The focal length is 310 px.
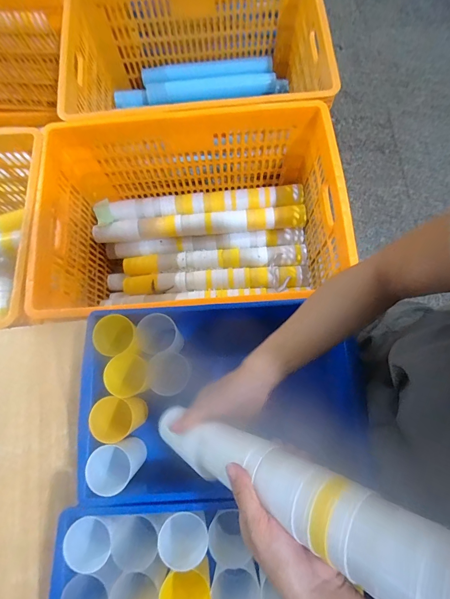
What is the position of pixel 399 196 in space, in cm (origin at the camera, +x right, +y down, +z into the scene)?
(82.8, -49.1, 149.8)

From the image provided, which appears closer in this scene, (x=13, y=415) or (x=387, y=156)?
(x=13, y=415)

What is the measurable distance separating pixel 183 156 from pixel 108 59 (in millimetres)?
527

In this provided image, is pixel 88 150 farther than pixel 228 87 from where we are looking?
No

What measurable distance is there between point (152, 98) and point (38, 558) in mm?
1210

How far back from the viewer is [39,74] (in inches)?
43.87

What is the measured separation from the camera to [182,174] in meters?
0.92

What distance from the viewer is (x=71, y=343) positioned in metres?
0.59

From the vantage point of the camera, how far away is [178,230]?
0.91m

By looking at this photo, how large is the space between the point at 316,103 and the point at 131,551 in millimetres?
898

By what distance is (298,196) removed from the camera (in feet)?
2.90

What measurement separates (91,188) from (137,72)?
0.51 metres

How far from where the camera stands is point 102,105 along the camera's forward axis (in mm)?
1013

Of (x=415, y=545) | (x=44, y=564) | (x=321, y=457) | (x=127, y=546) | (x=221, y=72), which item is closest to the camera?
(x=415, y=545)

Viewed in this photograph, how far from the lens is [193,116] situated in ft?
2.41

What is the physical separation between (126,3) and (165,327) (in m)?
1.03

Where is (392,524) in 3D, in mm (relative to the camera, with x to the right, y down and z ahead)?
(119, 160, 225)

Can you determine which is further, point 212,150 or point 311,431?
point 212,150

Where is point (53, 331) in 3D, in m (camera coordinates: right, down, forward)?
(-0.323, 0.060, 0.591)

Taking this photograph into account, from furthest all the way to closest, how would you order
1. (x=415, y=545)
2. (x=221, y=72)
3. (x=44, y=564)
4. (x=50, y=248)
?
(x=221, y=72) → (x=50, y=248) → (x=44, y=564) → (x=415, y=545)

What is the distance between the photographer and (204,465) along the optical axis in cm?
36.2

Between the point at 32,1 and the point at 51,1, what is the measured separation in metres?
0.06

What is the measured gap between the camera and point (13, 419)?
557 mm
